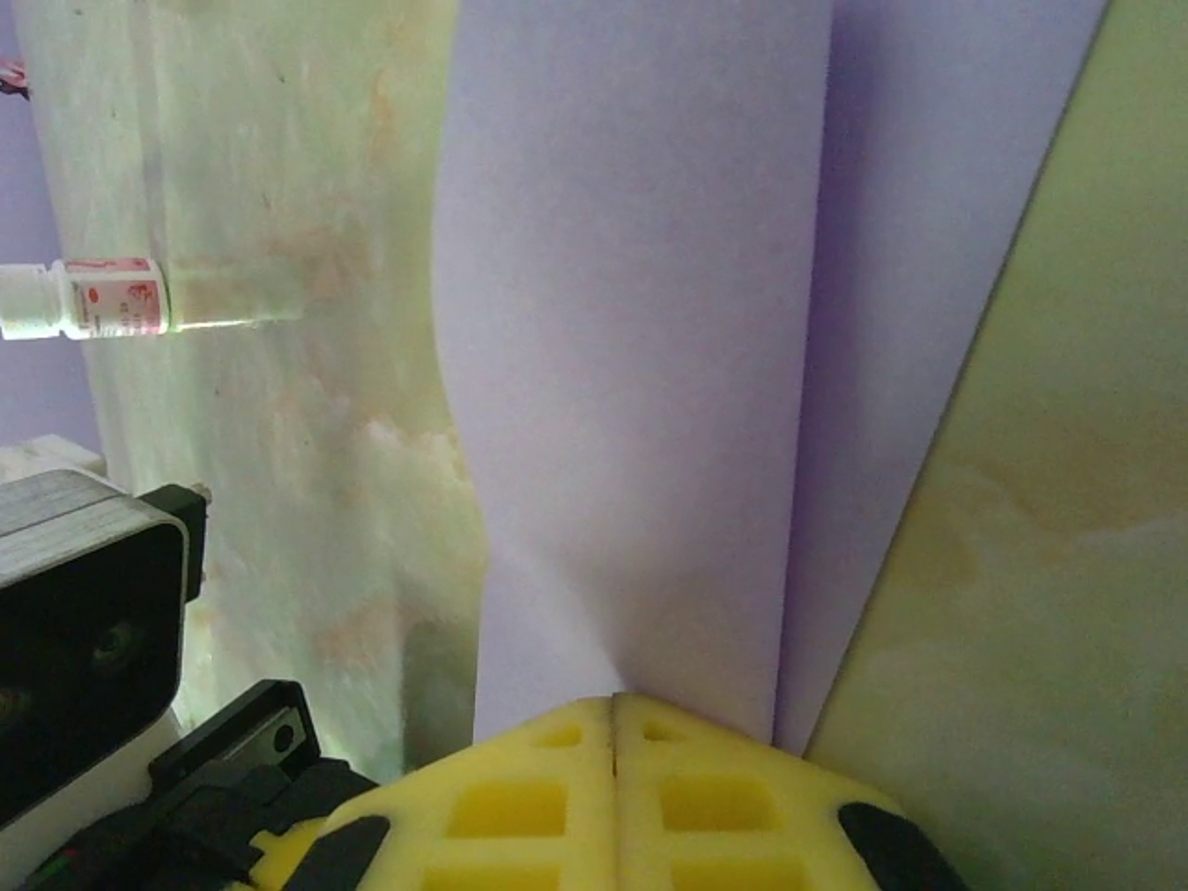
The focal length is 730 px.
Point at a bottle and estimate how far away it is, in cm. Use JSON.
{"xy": [77, 297], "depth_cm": 25.5}
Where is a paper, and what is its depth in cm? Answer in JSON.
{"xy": [624, 214], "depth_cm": 6.9}
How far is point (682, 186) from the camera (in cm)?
6.5
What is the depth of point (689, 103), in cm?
6.2
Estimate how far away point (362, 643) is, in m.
0.175
